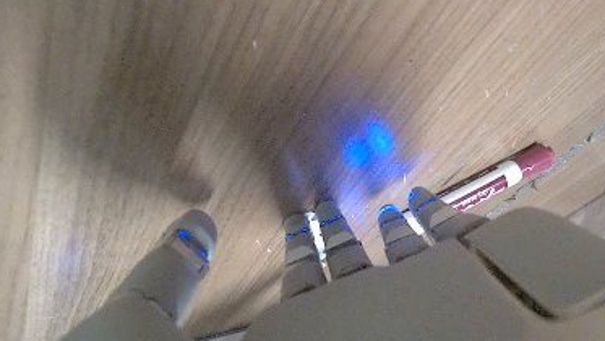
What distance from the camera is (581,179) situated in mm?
361

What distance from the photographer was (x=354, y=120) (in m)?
0.163

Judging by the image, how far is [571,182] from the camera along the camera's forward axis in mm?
359

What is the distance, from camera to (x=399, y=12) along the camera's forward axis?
0.406 feet

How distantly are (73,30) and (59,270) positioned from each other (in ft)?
0.403

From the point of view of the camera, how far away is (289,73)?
0.131 m

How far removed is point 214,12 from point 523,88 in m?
0.164

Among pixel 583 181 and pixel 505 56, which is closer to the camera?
pixel 505 56

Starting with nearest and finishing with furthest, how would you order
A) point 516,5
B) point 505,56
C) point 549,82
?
point 516,5 < point 505,56 < point 549,82

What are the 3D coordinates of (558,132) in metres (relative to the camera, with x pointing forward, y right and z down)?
(0.244, 0.187, -0.026)

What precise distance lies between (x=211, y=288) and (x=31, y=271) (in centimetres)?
10.2

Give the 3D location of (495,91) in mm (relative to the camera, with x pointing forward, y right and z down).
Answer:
(180, 102, -38)

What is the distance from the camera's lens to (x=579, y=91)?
208mm

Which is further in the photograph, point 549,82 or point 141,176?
point 549,82

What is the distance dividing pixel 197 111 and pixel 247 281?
16.5 centimetres

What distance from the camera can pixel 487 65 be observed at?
0.526ft

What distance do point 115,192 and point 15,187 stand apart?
2.9 centimetres

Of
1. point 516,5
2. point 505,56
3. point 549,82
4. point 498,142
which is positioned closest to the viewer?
point 516,5

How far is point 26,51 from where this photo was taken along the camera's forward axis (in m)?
0.102

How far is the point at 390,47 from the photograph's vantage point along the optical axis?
13.5 centimetres

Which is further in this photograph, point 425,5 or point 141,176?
point 141,176

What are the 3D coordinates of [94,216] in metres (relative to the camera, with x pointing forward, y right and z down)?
(0.160, -0.084, 0.018)

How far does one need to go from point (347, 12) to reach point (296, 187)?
0.305ft
